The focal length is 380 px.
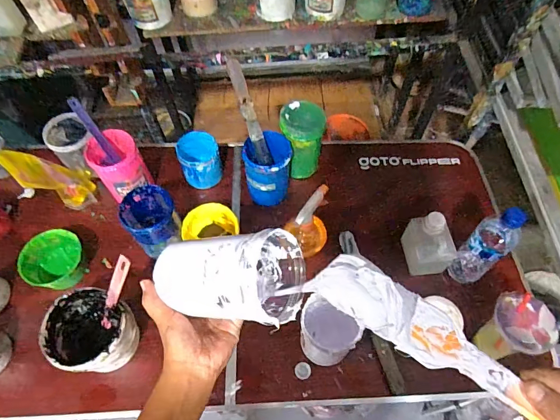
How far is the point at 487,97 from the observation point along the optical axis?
897mm

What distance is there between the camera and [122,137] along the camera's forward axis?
794 mm

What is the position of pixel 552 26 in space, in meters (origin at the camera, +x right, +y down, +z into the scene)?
(0.505, -0.340, 0.698)

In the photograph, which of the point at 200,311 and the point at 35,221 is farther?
the point at 35,221

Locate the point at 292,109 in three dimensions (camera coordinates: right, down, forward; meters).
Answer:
(0.026, -0.210, 0.797)

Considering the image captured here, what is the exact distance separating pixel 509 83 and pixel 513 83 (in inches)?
0.48

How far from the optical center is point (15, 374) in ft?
2.327

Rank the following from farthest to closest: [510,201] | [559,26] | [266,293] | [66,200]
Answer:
[510,201] → [66,200] → [559,26] → [266,293]

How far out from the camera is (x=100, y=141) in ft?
2.555

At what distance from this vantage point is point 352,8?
3.407ft

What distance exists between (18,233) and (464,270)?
3.161 ft

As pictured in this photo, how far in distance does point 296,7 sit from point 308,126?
0.473m

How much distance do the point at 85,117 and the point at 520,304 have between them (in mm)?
829

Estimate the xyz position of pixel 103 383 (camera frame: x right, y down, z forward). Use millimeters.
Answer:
(-343, 339, 756)

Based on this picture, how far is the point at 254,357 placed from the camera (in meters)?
0.695

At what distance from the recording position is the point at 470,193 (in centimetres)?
91.2

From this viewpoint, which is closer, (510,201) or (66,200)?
(66,200)

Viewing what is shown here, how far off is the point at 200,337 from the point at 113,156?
50.6 cm

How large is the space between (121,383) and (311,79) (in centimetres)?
139.4

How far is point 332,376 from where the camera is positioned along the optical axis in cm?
69.5

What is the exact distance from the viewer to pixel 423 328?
327 millimetres

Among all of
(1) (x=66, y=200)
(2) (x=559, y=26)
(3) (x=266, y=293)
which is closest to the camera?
(3) (x=266, y=293)

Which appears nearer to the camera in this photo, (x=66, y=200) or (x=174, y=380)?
(x=174, y=380)
